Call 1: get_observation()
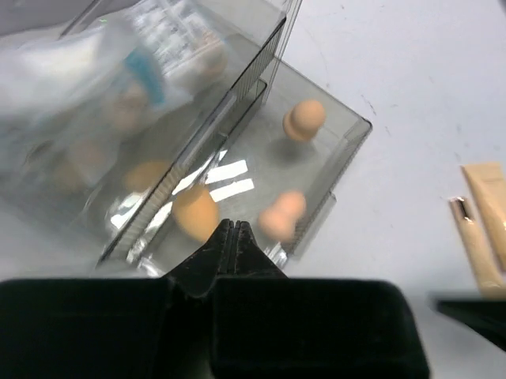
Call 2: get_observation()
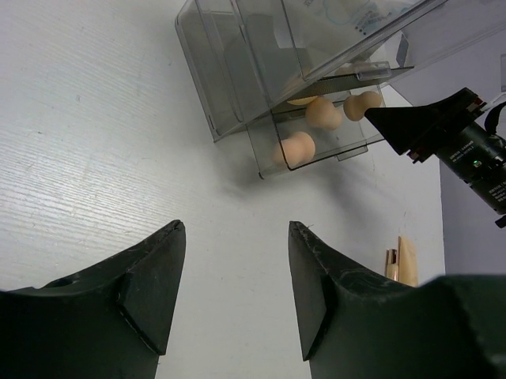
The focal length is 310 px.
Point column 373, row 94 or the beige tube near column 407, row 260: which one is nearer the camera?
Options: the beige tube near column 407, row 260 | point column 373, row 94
point column 373, row 94
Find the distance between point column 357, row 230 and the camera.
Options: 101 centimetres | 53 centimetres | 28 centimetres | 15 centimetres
53 centimetres
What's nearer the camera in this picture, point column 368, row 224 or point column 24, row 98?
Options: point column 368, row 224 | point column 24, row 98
point column 24, row 98
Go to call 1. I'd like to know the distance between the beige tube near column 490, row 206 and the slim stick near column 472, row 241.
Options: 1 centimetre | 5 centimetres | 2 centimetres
5 centimetres
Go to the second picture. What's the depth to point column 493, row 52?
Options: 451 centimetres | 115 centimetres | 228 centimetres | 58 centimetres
58 centimetres
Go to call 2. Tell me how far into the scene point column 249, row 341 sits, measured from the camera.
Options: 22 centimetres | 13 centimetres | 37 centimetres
37 centimetres
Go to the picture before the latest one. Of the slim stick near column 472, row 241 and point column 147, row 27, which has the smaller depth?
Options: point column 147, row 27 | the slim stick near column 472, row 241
point column 147, row 27
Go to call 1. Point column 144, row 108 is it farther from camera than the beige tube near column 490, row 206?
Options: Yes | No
No
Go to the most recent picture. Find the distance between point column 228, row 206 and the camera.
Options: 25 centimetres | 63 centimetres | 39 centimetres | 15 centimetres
39 centimetres
